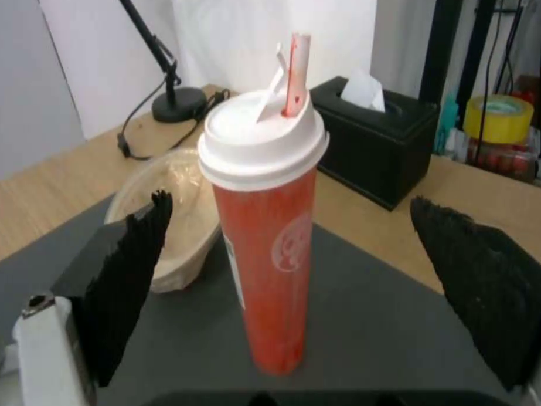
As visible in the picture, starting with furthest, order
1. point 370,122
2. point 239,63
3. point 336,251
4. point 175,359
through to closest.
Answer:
point 239,63 > point 370,122 > point 336,251 > point 175,359

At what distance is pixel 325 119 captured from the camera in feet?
1.559

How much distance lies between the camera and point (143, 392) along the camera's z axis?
0.273 metres

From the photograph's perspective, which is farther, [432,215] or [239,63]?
[239,63]

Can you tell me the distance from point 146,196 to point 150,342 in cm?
15.8

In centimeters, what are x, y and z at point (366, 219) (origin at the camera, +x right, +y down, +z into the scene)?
(14.4, 1.9, 43.1)

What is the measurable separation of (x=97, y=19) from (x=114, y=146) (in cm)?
48.8

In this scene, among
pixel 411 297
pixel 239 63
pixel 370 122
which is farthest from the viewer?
pixel 239 63

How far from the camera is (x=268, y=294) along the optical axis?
22.3 cm

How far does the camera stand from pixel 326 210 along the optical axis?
0.448 m

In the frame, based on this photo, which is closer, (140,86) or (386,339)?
(386,339)

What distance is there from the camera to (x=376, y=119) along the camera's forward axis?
0.434m

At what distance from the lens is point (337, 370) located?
0.278 metres

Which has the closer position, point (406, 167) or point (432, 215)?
point (432, 215)

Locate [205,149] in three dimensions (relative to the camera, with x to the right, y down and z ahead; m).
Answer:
(-0.045, -0.027, 0.194)

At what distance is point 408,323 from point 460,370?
0.176 feet

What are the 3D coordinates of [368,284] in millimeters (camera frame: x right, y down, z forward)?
(119, 74, 347)

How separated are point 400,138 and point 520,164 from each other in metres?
0.450

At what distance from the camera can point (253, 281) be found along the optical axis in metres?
0.218

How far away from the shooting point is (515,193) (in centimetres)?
45.1

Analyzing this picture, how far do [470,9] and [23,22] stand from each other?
138.6 cm

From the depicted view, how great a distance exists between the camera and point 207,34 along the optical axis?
0.887 metres

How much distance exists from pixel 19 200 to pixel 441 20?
2.840 feet
